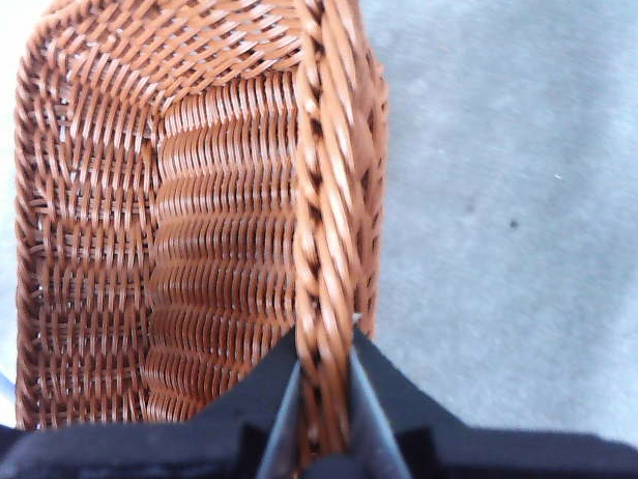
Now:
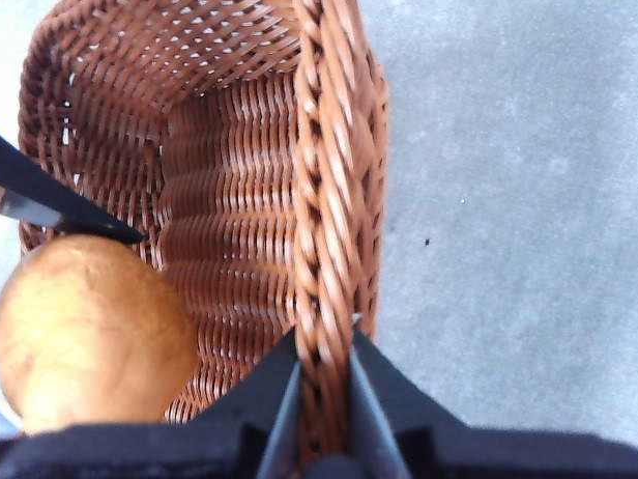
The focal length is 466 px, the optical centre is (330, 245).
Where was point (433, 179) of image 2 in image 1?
[521, 151]
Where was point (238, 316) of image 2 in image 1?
moved
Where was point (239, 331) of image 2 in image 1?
moved
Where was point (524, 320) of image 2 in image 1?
[634, 316]
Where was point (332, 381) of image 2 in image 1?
moved
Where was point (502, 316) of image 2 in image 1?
[608, 311]
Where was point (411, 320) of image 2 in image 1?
[495, 314]
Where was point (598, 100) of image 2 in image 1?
out of view
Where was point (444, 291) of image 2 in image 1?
[535, 282]
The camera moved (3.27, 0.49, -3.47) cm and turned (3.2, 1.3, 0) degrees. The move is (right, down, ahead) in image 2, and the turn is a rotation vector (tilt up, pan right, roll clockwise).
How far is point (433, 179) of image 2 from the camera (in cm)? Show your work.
Same point in image 1: (521, 151)
Lens distortion: small
With the camera's turn undone = (521, 151) rotated by (-3.2, -1.3, 0) degrees = (507, 179)
Disparity in x = 507 - 433 = 74 px
Pixels from centre = 507 - 330 = 177 px
Depth = (focal length · move right - pixels from centre · move ahead) / disparity = (466 · 3.27 - 177 · (-3.47)) / 74 = (1523.82 - (-614.19)) / 74 = 2138.01 / 74 = 28.9 cm
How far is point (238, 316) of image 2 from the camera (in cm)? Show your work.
Same point in image 1: it moved, so can't triangulate
Depth ≈ 20.5 cm
